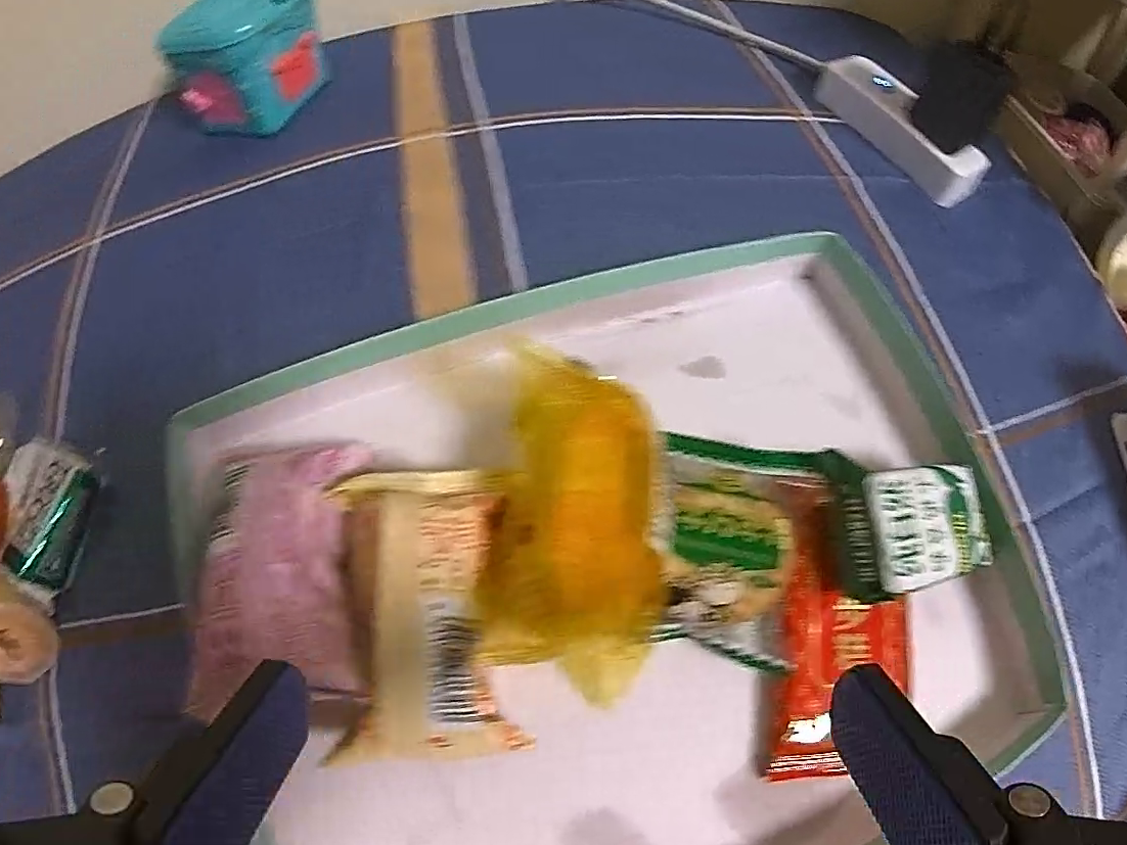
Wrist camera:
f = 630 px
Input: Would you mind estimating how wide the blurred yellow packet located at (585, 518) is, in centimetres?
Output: 4.9 centimetres
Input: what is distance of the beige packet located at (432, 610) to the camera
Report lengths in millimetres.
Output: 172 millimetres
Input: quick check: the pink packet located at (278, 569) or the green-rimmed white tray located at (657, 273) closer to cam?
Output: the pink packet
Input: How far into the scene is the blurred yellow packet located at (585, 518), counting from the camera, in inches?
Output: 7.1 inches
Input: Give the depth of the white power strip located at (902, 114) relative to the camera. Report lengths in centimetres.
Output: 29.9 centimetres
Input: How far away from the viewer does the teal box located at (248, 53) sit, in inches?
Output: 9.8 inches
